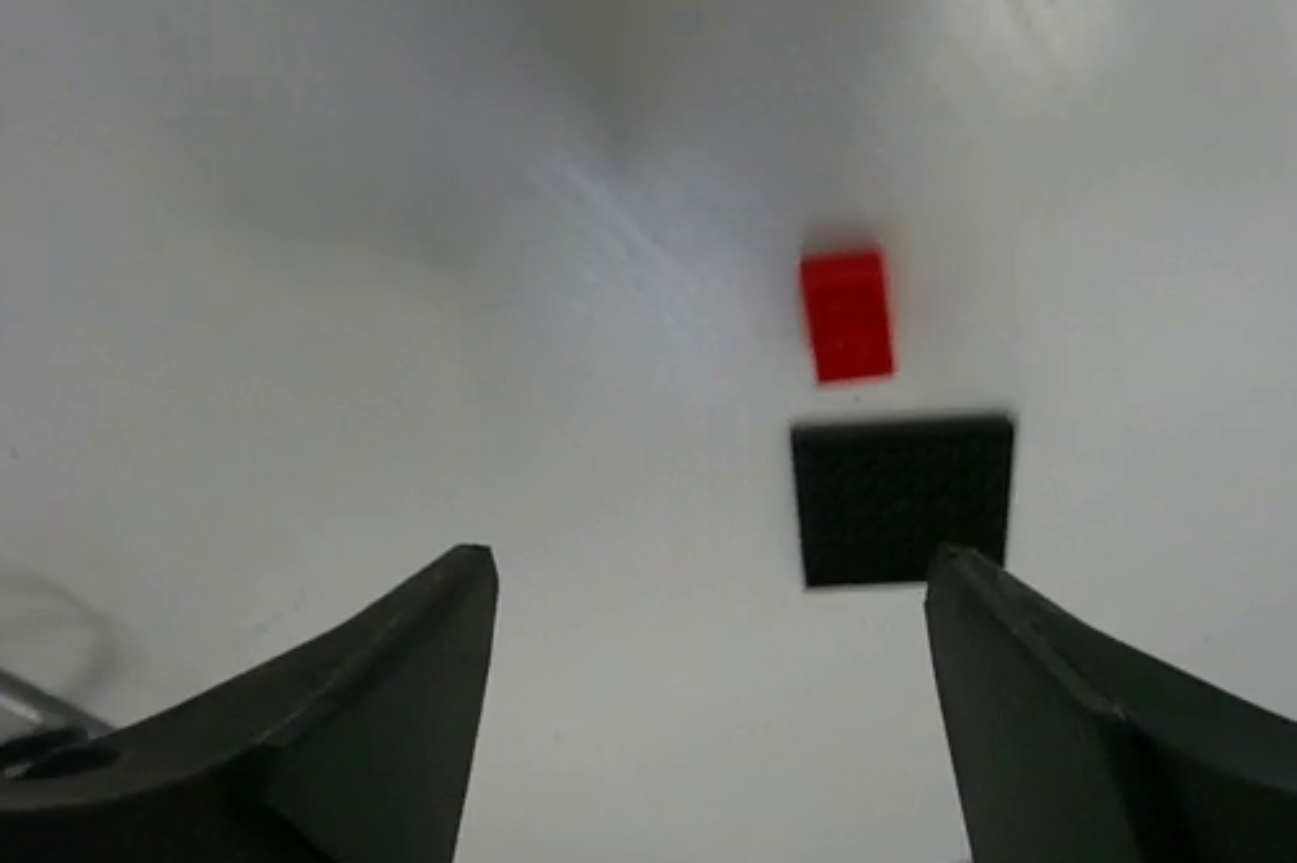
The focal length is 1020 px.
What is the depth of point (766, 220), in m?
0.191
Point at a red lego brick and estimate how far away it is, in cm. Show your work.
Location: (848, 308)
Edge pixels: (840, 254), (856, 377)
Span in pixels = √((856 − 840)² + (377 − 254)²) = 124 px
Physical span ≈ 2.5 cm
Distance = focal length × physical span / span in pixels = 1020 × 2.5 / 124 = 20.6 cm
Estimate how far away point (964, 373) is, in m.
0.211
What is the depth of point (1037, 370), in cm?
21.0
